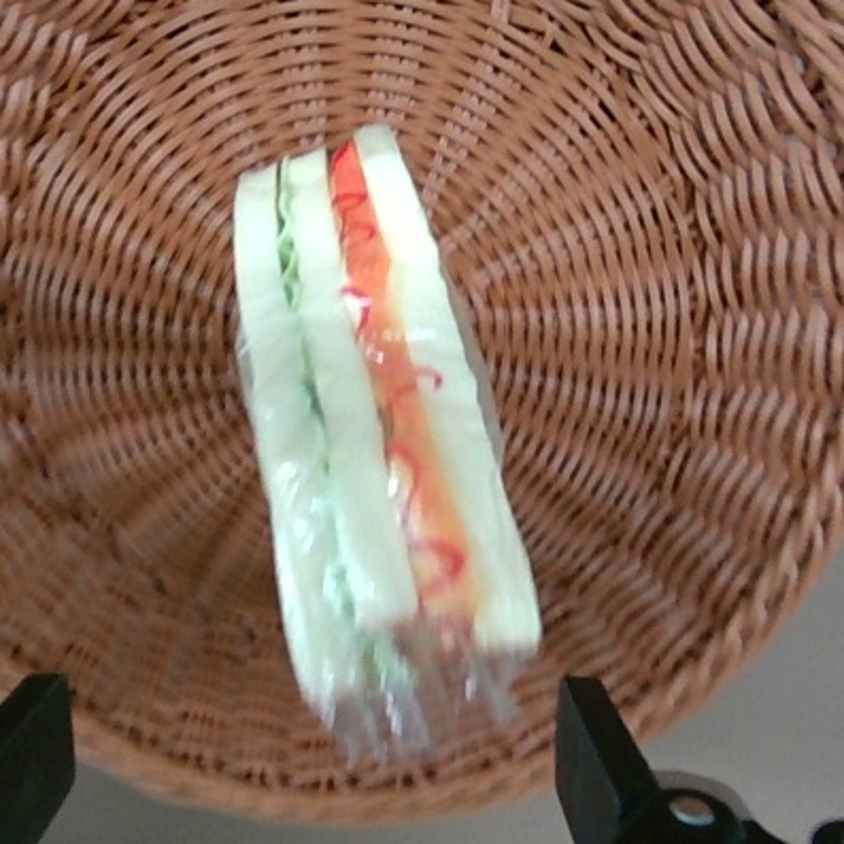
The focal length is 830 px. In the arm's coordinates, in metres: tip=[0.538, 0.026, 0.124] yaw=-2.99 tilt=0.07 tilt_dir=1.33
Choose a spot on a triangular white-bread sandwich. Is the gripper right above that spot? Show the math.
Triangular white-bread sandwich: pixel (373, 441)
Going straight down, the gripper lands at: (320, 689)
Error right in the image ≈ 0.011 m
Error up in the image ≈ 0.046 m
Image right, in the arm's axes = (cos(yaw), sin(yaw)) = (cos(-2.99), sin(-2.99)) = (-0.989, -0.151)
Image up, in the arm's axes = (-sin(yaw), cos(yaw)) = (0.151, -0.989)
Move = error right · image right + error up · image up = 0.011 · (-0.989, -0.151) + 0.046 · (0.151, -0.989) = (-0.004, -0.047) m
New position = tip + move = (0.538, 0.026) + (-0.004, -0.047) = (0.534, -0.021) m
Length of the move = √((-0.004)² + (-0.047)²) = 0.047 m
Lined up (within 0.02 m)? 0.047 ≥ 0.02, so no
